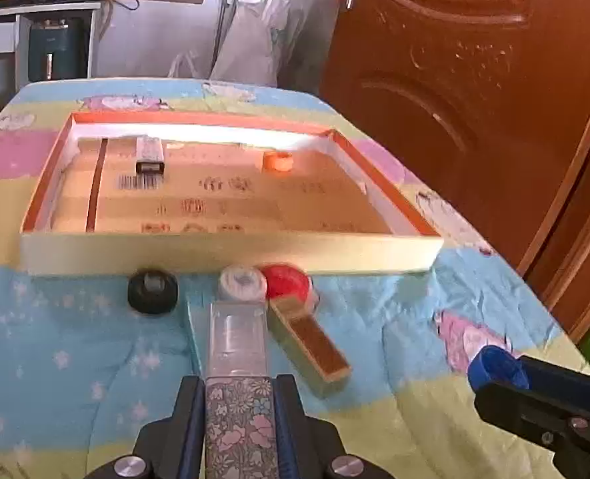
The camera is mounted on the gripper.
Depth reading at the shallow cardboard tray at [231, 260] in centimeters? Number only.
26

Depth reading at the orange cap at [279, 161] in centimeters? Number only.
40

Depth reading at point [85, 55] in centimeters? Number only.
149

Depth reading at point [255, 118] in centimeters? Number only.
44

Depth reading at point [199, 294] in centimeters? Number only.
23

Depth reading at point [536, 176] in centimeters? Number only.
60

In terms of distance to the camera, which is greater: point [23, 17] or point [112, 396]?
point [23, 17]

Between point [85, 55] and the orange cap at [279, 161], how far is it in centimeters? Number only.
158

